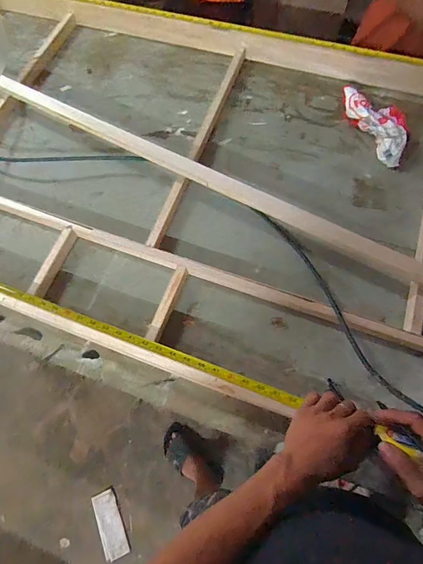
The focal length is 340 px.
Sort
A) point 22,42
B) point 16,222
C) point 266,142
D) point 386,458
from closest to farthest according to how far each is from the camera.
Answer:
point 386,458
point 16,222
point 266,142
point 22,42

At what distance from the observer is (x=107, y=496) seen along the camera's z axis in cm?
125.5

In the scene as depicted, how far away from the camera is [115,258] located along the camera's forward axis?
27.02 inches

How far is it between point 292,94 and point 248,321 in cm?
58.2

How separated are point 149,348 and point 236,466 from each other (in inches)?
36.32

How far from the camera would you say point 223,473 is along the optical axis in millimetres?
1250

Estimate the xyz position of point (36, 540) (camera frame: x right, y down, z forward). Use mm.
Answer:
(-626, 925, 1217)

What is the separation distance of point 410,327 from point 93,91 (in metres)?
0.877

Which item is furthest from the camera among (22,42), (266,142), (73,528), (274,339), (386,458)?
(73,528)

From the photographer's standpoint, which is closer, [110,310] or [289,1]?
[110,310]

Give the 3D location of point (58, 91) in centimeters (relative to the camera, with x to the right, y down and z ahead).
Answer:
(-38.3, -47.5, 84.9)

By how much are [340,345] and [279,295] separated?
0.134 m

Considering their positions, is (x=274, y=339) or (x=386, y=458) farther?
(x=274, y=339)

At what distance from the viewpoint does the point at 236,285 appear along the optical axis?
24.92 inches

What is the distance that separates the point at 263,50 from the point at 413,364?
78.0 cm

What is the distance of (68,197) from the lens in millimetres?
741

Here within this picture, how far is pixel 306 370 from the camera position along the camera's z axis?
0.595 m

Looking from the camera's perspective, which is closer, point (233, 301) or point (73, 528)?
point (233, 301)

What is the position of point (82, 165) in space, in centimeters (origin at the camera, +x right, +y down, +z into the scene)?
(-28.9, -26.2, 76.5)

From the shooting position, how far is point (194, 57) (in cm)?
87.9

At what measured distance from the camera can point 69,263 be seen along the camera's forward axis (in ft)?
2.228

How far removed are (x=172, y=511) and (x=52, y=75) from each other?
140.3 centimetres

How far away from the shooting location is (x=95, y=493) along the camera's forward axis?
126.1 centimetres
